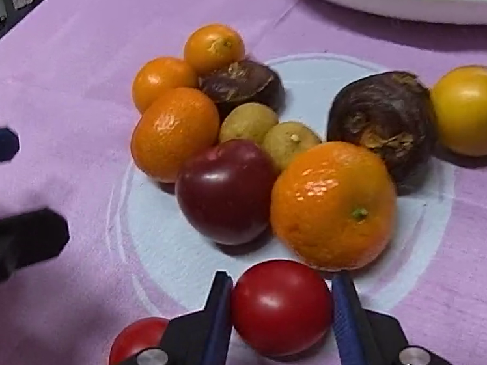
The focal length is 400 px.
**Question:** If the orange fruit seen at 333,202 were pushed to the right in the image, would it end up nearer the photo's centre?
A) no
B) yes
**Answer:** A

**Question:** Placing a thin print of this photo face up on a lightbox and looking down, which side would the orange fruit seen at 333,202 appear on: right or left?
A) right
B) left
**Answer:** A

